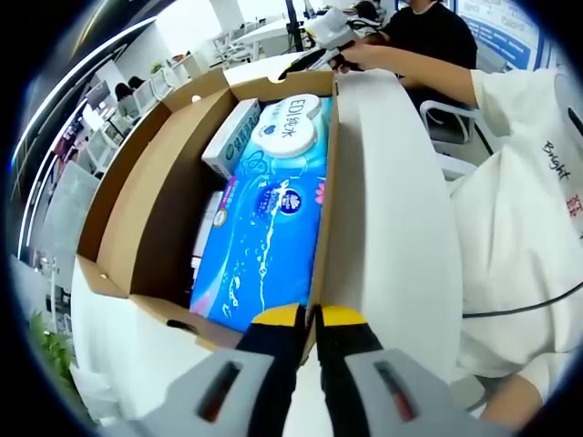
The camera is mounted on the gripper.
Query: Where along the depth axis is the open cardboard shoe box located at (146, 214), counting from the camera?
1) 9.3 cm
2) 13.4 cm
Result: 2
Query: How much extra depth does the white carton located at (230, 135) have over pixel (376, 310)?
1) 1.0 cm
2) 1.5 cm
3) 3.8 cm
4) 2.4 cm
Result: 3
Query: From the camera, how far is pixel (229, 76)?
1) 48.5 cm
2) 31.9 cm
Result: 1
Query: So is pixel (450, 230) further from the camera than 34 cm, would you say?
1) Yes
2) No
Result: 2
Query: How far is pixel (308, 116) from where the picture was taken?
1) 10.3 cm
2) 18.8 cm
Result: 2
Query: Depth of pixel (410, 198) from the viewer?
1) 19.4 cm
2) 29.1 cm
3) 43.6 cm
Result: 1
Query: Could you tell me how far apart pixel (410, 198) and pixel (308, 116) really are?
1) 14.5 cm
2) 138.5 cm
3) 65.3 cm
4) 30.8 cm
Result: 1
